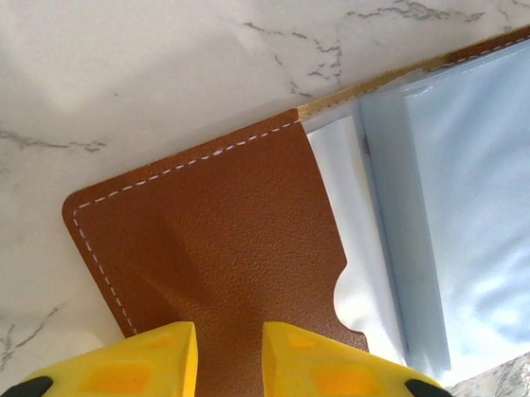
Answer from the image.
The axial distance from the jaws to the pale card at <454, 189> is 2.5 cm.
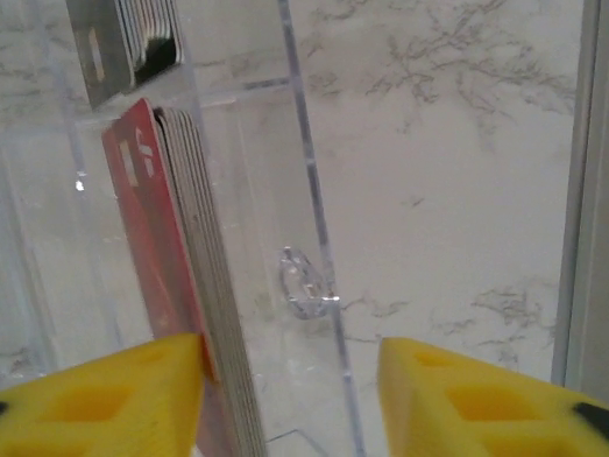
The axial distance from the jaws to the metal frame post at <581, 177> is 18.1 cm.
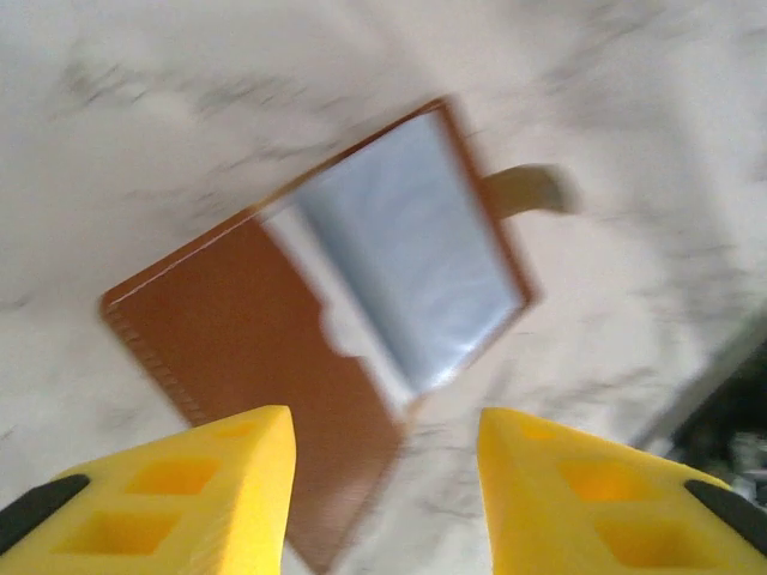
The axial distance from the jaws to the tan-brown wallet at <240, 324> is 5.9 cm.
